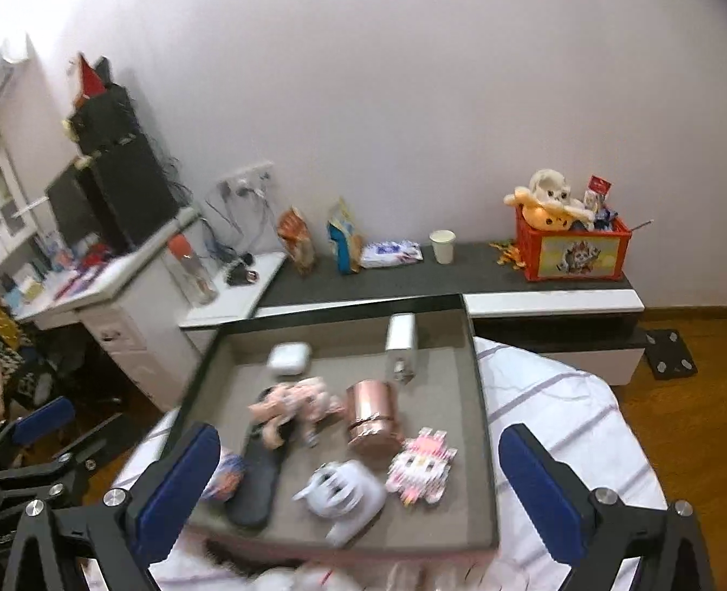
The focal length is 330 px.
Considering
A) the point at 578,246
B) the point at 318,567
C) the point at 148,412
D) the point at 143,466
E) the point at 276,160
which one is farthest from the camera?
the point at 148,412

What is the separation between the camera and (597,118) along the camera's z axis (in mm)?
741

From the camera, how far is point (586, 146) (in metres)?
0.806

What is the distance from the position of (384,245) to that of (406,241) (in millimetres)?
77

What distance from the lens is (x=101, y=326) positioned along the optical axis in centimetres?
87.4

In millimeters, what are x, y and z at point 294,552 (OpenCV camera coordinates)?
(-46, 167, 169)

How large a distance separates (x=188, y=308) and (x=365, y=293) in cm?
65.5

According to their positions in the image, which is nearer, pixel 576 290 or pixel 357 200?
pixel 576 290

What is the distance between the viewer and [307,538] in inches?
8.26

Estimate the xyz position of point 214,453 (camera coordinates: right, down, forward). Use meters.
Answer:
(-0.050, 0.051, 0.093)

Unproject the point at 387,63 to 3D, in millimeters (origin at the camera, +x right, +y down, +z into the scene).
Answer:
(72, -680, 802)

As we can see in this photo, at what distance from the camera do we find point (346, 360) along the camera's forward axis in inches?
14.03

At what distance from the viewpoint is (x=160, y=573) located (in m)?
0.183

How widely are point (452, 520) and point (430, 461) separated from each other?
1.98 inches

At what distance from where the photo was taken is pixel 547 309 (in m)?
0.776

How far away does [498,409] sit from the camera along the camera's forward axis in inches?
10.61

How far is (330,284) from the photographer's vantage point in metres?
1.067

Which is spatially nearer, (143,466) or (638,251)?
(143,466)

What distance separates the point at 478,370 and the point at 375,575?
178 millimetres

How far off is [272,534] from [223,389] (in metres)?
0.184

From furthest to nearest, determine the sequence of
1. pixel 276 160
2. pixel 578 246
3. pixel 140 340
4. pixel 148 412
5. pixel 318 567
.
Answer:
pixel 148 412 > pixel 276 160 > pixel 140 340 > pixel 578 246 > pixel 318 567

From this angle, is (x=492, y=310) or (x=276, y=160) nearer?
(x=492, y=310)

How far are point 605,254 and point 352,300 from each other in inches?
29.99
